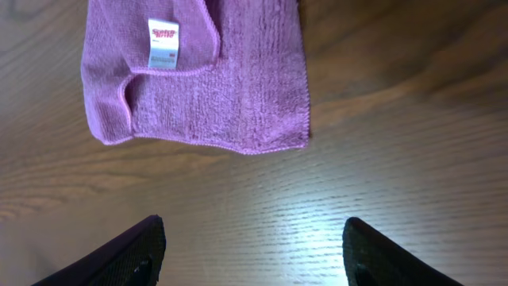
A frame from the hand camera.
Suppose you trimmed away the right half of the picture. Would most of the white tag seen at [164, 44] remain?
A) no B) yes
B) yes
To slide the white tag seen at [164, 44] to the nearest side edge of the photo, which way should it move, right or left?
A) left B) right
A) left
